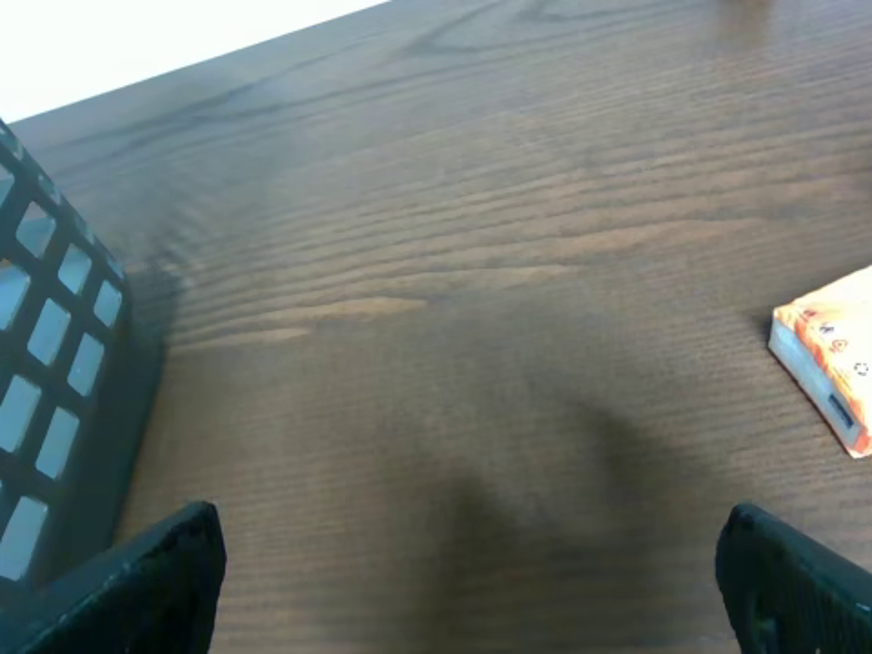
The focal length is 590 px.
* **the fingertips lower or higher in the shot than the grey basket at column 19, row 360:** lower
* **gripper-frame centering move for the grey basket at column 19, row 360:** left: 15.9cm, then down: 3.0cm
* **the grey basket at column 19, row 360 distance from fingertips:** 19.7cm
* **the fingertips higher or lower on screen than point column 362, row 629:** higher
